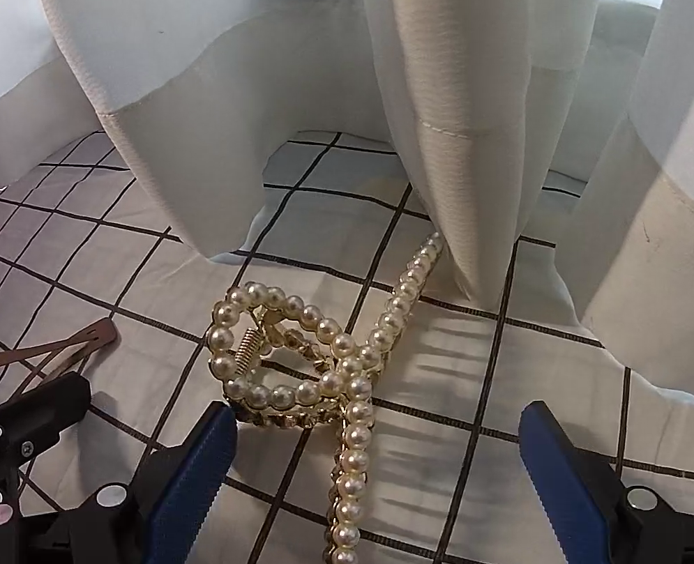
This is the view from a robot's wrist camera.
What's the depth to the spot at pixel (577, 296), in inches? The camera is 5.1in from the spot at pixel (577, 296).
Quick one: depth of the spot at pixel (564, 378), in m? About 0.120m.
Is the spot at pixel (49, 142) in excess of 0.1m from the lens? Yes.
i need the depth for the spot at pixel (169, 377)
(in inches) About 5.3in.
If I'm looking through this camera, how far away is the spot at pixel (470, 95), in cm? Around 8.0cm.
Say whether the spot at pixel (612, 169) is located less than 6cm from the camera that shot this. No.
